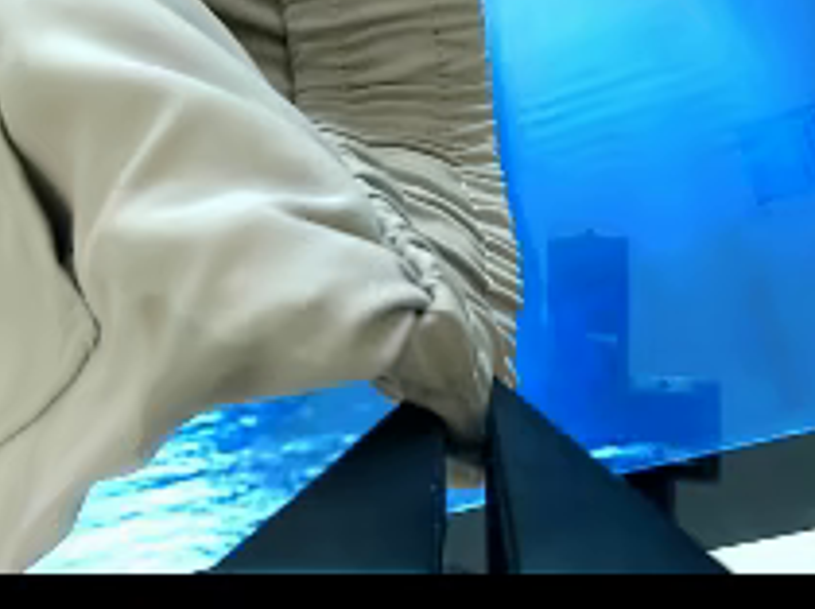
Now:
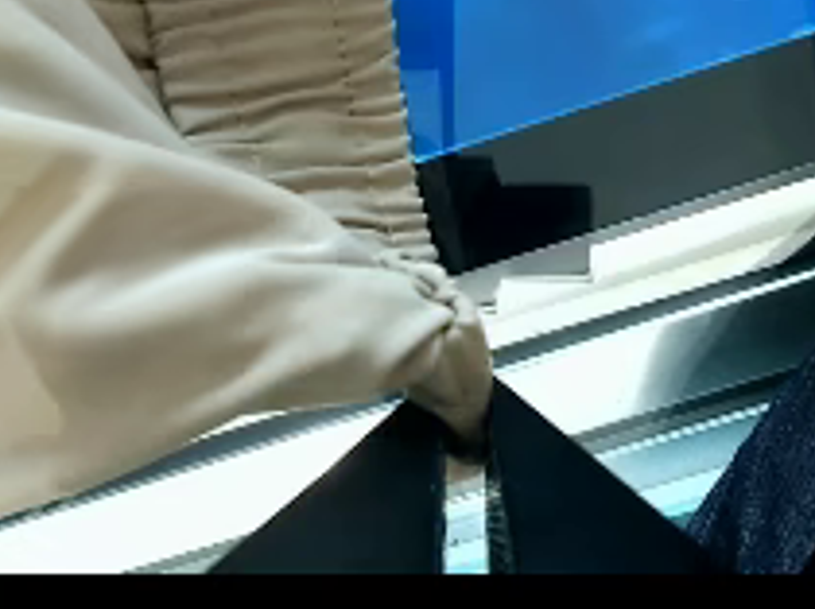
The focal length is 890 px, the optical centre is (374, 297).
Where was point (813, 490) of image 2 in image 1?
out of view
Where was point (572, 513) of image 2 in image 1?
on the gripper
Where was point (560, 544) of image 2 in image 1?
on the gripper
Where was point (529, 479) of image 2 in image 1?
on the gripper
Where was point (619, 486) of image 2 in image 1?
on the gripper
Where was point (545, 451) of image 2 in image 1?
on the gripper
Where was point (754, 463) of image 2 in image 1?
out of view
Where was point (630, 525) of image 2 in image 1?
on the gripper
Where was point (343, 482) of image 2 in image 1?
on the gripper
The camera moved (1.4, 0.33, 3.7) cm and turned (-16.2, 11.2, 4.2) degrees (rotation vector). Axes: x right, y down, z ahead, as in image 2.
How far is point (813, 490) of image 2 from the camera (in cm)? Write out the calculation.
Match in image 1: out of view, so can't triangulate
Depth by eye ≈ 20.2 cm
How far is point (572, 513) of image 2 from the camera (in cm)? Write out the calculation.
Match in image 1: it moves with the camera, so can't triangulate
Depth by eye ≈ 11.1 cm
